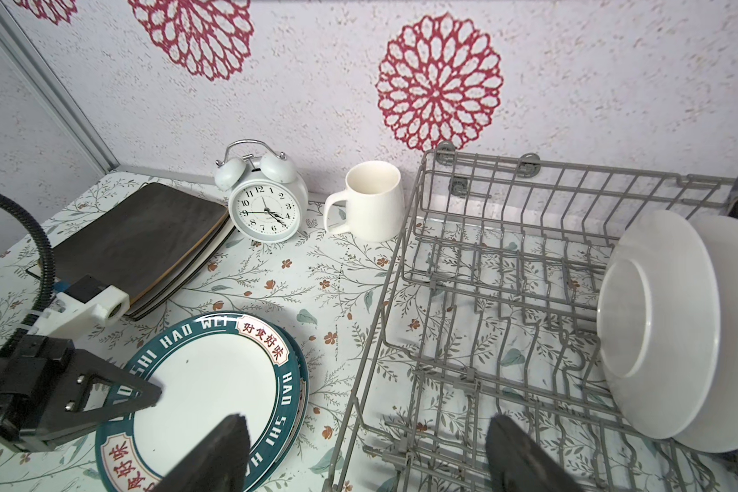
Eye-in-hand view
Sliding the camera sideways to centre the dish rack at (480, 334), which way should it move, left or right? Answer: Right
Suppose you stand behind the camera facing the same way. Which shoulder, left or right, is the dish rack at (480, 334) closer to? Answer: Right
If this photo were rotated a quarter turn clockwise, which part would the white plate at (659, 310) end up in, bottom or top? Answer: Bottom
